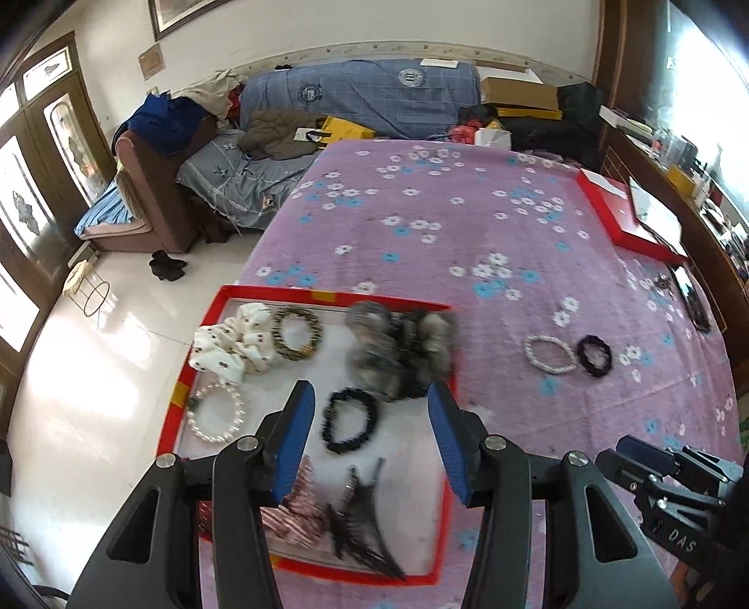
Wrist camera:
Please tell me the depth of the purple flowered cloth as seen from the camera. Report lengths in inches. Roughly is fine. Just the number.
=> 15
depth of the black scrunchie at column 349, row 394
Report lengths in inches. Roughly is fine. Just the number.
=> 10
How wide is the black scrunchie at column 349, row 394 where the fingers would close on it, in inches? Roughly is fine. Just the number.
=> 2
